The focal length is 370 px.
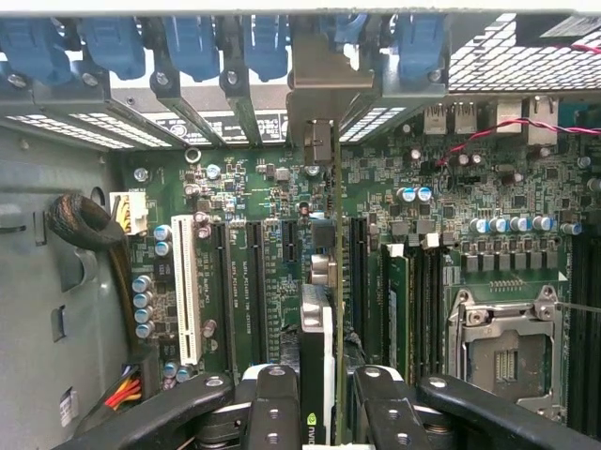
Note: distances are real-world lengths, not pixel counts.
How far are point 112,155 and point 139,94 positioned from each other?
4.0 centimetres

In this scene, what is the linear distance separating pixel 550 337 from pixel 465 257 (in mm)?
80

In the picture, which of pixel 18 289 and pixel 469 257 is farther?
pixel 469 257

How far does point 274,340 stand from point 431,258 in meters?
0.108

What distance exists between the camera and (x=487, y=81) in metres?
0.170

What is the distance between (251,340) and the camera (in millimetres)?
225

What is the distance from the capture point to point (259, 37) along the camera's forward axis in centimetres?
9.6

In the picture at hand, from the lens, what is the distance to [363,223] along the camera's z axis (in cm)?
21.7

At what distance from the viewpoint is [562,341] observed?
0.237 metres

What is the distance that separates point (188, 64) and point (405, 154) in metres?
0.155

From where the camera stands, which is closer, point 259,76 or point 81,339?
point 259,76

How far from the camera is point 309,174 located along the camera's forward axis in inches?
8.64

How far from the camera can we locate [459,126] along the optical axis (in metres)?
0.206

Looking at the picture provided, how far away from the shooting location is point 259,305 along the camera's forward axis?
0.222 meters

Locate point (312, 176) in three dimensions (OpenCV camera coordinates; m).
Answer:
(0.007, -0.031, 0.221)

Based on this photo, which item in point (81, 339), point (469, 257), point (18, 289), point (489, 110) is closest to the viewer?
point (18, 289)

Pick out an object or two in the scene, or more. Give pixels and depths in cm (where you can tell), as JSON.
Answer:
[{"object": "gpu", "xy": [317, 323]}, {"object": "green motherboard", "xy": [254, 187], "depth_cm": 21.9}]

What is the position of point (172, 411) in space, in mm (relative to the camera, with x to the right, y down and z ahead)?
(-28, 41, 82)
